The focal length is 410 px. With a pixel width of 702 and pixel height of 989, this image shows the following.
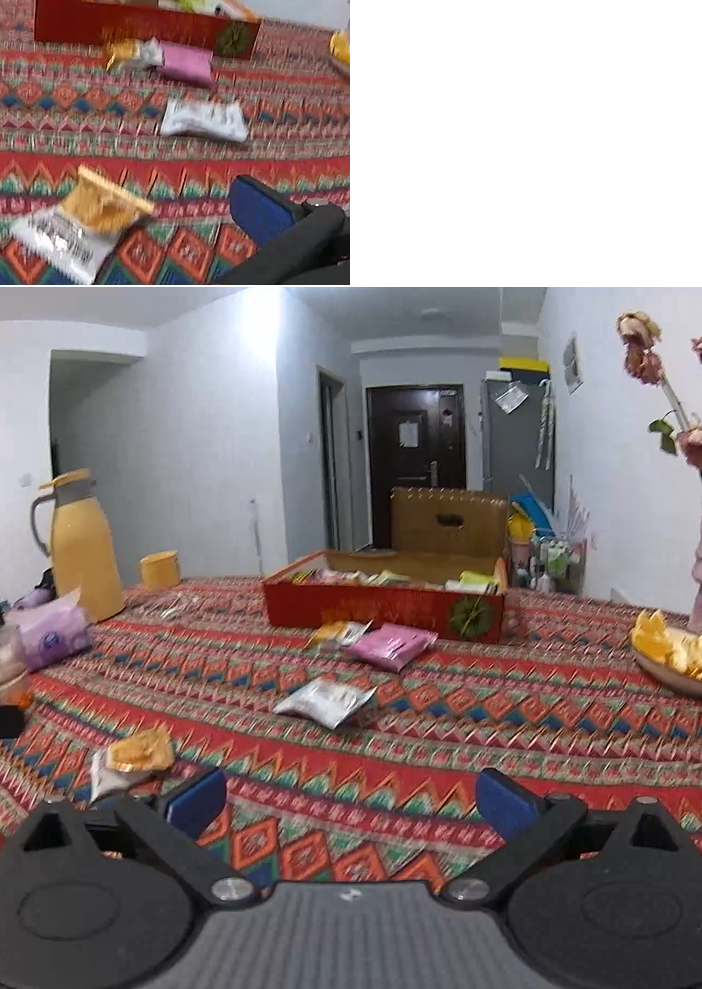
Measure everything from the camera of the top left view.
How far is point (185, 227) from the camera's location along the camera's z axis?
0.973 ft

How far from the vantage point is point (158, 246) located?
274 mm

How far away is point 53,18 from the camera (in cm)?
48.7

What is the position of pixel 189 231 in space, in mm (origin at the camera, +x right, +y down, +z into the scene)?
(12, 65, 292)

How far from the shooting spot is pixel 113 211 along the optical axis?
0.27 meters

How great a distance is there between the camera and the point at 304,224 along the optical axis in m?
0.10

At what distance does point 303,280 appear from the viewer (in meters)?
0.07

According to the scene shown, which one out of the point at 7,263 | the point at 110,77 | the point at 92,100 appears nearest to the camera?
the point at 7,263

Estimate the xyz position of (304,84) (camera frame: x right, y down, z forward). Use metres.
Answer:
(0.201, -0.082, 0.602)

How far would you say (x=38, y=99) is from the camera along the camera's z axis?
0.39 meters

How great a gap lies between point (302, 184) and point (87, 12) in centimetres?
33.4

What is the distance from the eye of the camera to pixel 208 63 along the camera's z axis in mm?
521

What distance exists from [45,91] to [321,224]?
1.188ft

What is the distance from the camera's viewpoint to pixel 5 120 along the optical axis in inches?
13.61

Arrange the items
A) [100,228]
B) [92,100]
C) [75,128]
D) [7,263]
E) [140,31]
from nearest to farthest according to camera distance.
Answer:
[7,263], [100,228], [75,128], [92,100], [140,31]

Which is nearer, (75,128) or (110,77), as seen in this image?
(75,128)

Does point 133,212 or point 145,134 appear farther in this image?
point 145,134

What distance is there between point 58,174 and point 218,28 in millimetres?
355

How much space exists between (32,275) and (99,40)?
0.37m

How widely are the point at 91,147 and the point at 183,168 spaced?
8.2cm

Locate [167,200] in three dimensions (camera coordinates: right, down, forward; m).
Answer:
(-0.005, 0.045, 0.317)

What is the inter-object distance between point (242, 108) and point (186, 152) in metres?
0.14

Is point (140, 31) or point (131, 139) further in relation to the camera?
point (140, 31)
